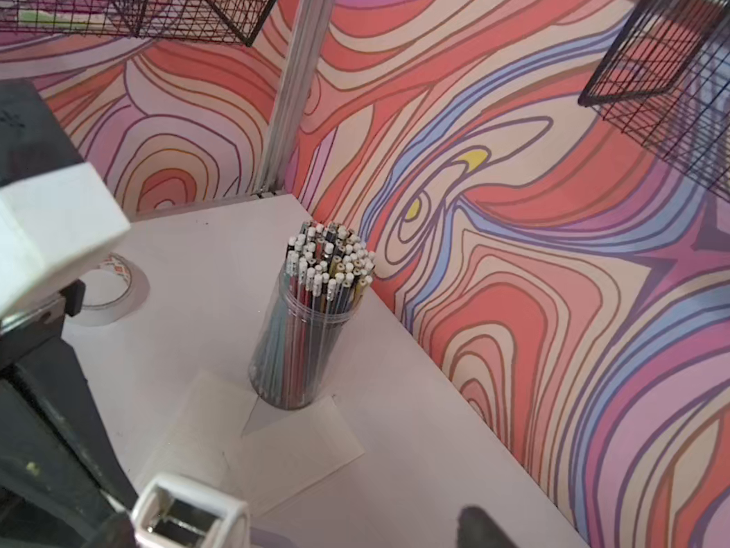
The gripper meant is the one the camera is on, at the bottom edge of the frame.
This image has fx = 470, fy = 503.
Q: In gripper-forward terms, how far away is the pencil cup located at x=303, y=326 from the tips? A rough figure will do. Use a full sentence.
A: For the fingertips to be even with the pencil cup located at x=303, y=326, the arm must advance 31 centimetres.
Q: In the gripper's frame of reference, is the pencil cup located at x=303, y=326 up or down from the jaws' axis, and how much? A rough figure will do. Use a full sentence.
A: The TCP, moving up or down in the gripper frame to center on the pencil cup located at x=303, y=326, needs to go 15 centimetres down.
